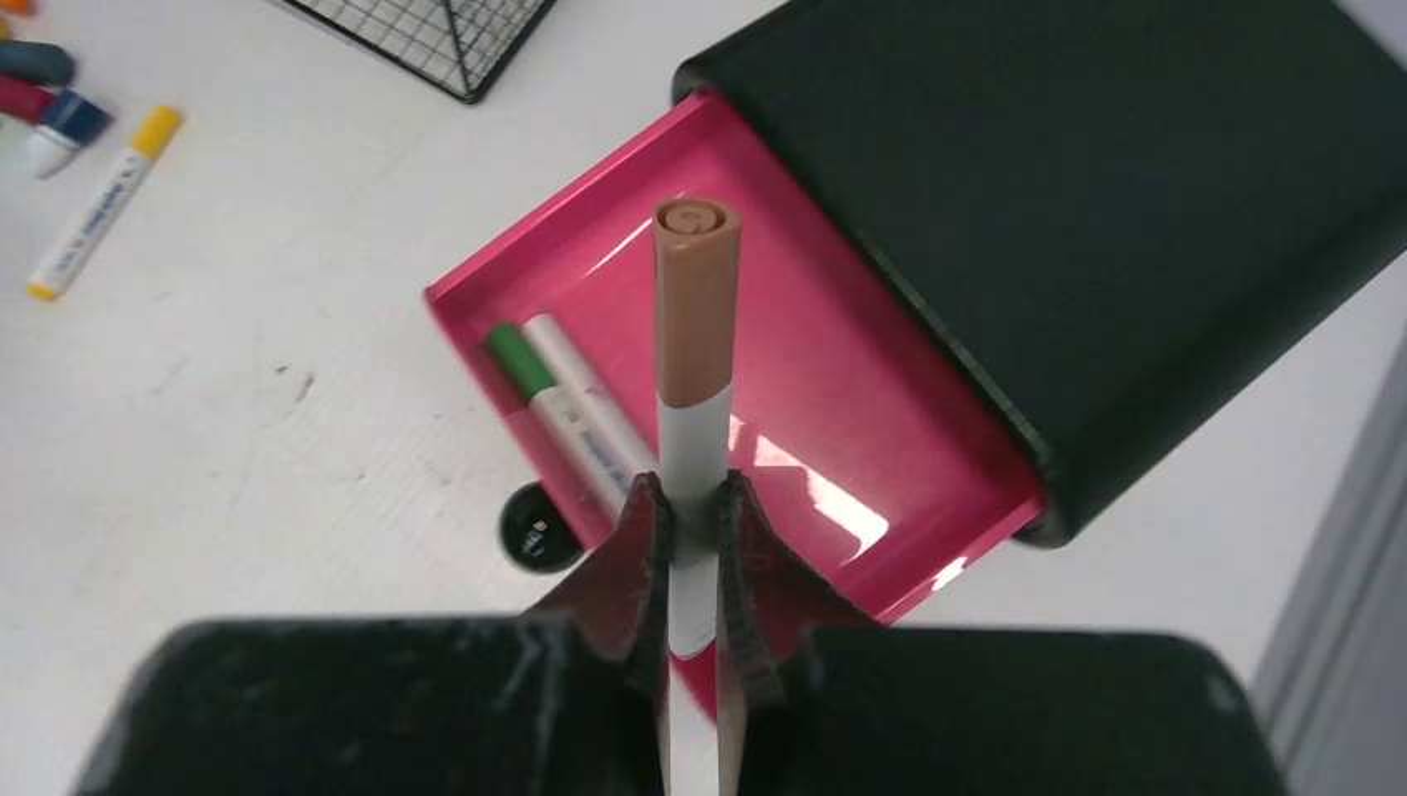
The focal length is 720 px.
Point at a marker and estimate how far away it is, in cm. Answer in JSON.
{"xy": [55, 274], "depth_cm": 36.9}
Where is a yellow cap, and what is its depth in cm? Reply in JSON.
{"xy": [153, 133], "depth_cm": 39.0}
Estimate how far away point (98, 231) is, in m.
0.380
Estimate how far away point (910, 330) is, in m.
0.248
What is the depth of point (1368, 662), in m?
0.372
